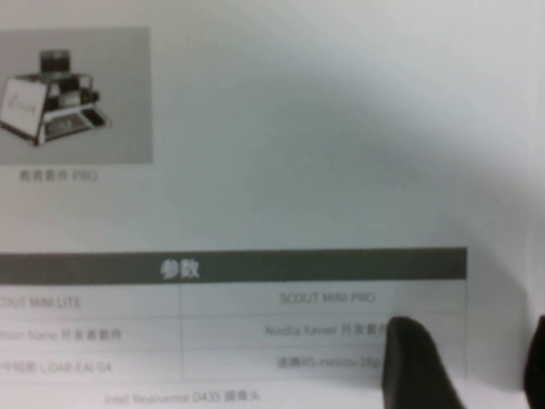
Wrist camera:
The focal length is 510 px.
<question>is the camera less than 50 millimetres away from the spot at (205, 85)</question>
<answer>no</answer>
<question>Depth of the spot at (221, 296) from the viewer (mm)? Roughly is fine.</question>
<answer>121 millimetres</answer>
<question>Checking: how far is the spot at (500, 93) from my camera right now (mm)? Roughly is fine.</question>
<answer>117 millimetres</answer>
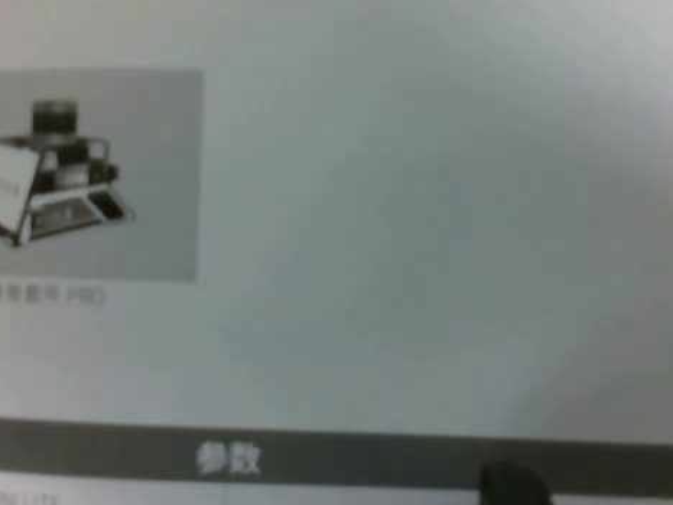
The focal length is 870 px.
<question>is the camera less than 65 millimetres away from the spot at (459, 466)</question>
<answer>no</answer>
<question>Depth of the spot at (481, 147) from the viewer (mm)? Roughly is fine.</question>
<answer>125 millimetres</answer>
<question>Checking: how far is the spot at (611, 207) from my camera right now (mm)? Roughly is fine.</question>
<answer>121 millimetres</answer>
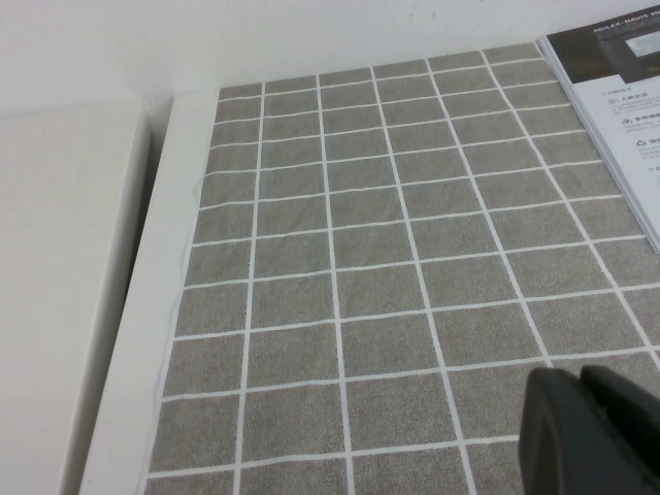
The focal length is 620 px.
<question>is the camera less than 1200 millimetres away from the spot at (469, 46)</question>
<answer>yes</answer>
<question>Depth of the spot at (653, 261) from the viewer (mm)? Roughly is fine.</question>
<answer>335 millimetres</answer>
<question>Checking: how far is the spot at (66, 258) from my camera right now (mm)? Roughly is fine.</question>
<answer>402 millimetres</answer>
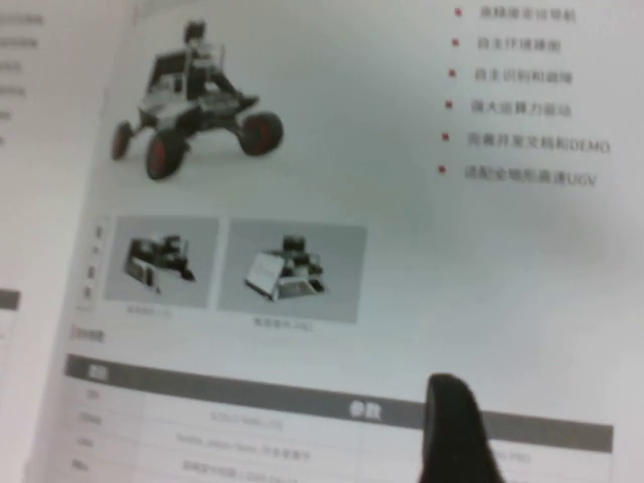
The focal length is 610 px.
<question>is the camera less than 400 millimetres away from the spot at (52, 85)</question>
<answer>yes</answer>
<question>Depth of the spot at (460, 441) from the viewer (mm)? Roughly is fine.</question>
<answer>89 millimetres</answer>
<question>Checking: how far is the spot at (619, 294) from my camera right now (mm)? Roughly is fine.</question>
<answer>164 millimetres</answer>
